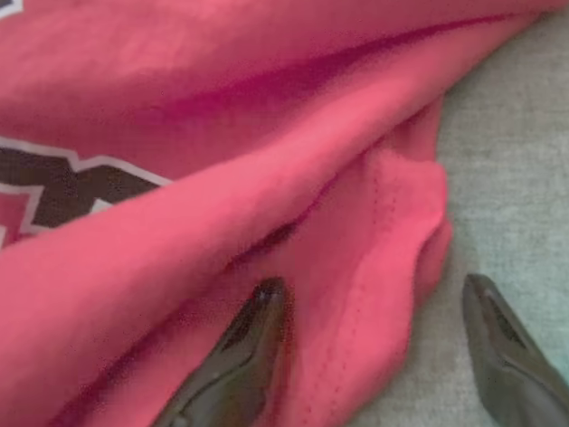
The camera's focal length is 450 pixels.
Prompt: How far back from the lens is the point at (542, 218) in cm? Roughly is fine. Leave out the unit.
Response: 10

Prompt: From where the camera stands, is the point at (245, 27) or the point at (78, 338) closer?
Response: point at (78, 338)

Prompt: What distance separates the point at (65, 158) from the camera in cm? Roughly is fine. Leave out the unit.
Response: 13

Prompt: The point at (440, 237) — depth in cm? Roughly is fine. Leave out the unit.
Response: 10

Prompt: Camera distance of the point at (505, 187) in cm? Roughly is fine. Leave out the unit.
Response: 11

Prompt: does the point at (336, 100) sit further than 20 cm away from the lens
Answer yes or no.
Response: no

